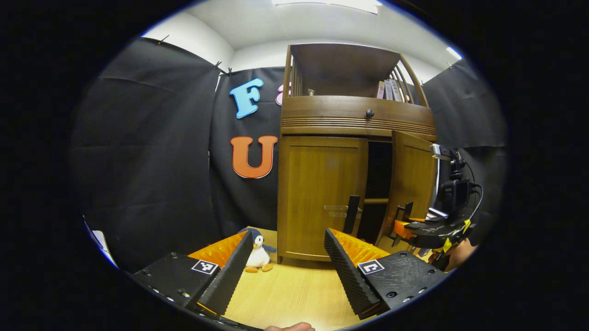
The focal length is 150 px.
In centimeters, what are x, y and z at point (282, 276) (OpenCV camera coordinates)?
(-4.2, 50.2, 43.8)

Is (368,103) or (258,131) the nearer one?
(368,103)

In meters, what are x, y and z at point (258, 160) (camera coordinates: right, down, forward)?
(-0.219, -0.047, 0.905)

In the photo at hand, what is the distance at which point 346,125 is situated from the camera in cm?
39.8

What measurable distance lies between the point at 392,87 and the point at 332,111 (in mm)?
494

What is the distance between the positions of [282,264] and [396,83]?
1152 millimetres

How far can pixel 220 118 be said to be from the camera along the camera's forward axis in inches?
33.90

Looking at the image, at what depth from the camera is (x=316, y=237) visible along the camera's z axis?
1.482ft

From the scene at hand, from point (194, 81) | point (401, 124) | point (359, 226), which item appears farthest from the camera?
point (194, 81)

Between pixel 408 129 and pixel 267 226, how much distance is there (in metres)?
1.006

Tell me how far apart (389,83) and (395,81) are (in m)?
0.052

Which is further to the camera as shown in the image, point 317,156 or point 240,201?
point 240,201

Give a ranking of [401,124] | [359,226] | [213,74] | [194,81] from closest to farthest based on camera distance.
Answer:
[401,124] → [359,226] → [194,81] → [213,74]

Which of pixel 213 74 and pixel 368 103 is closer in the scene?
pixel 368 103

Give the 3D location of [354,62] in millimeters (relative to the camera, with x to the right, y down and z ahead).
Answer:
(332, -647, 554)

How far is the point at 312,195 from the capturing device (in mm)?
442

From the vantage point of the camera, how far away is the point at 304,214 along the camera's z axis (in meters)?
0.452

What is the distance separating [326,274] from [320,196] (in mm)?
391

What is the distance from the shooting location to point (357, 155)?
15.98 inches

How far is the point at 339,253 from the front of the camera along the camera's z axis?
0.096m

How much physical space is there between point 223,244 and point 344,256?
3.94 inches

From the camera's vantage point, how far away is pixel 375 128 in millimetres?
379

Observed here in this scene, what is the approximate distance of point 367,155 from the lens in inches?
15.73
